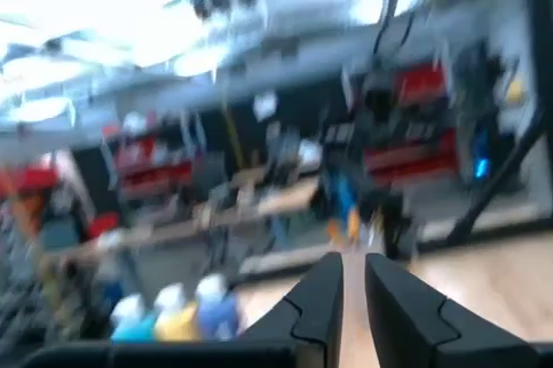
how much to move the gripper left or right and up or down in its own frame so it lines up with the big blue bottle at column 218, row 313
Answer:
left: 12.7 cm, then down: 19.8 cm
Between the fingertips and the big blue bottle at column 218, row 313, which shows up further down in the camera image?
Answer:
the big blue bottle at column 218, row 313
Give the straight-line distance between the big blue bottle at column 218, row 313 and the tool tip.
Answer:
34.5 cm
